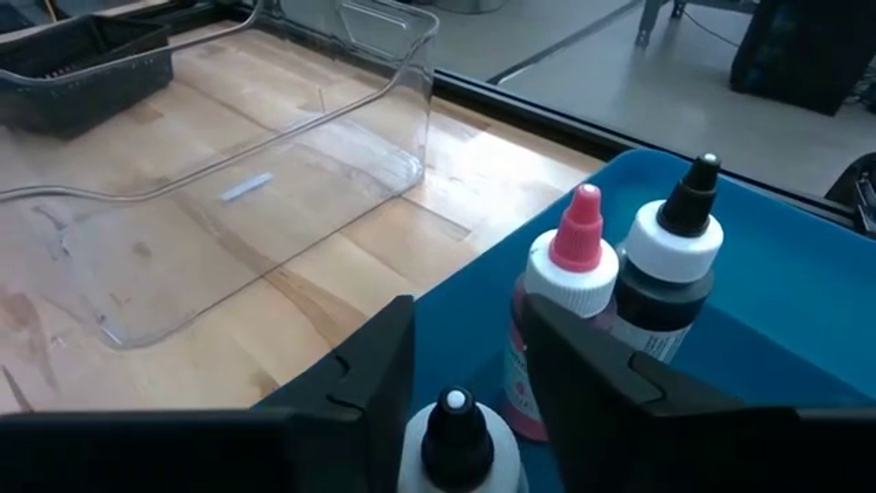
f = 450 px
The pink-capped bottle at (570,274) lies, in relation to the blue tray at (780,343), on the left side of it in the image.
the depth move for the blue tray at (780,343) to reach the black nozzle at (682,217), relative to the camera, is closer
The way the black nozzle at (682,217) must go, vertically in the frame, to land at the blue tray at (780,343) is down.
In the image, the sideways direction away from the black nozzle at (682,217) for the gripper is left.
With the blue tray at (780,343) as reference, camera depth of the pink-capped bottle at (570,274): closer.
